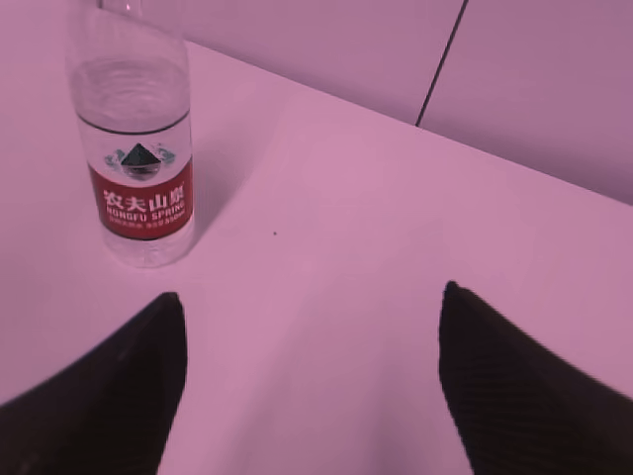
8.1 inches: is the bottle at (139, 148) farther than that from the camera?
Yes
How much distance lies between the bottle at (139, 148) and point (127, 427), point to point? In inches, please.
Approximately 7.9 inches
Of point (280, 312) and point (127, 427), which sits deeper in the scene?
Point (280, 312)
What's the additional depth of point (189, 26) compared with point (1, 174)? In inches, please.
Approximately 7.7 inches
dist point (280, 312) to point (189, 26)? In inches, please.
Approximately 15.5 inches
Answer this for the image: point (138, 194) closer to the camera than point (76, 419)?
No
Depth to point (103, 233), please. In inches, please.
Approximately 12.9 inches
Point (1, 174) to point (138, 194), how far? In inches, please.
Approximately 6.7 inches
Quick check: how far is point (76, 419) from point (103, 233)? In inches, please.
Approximately 11.0 inches
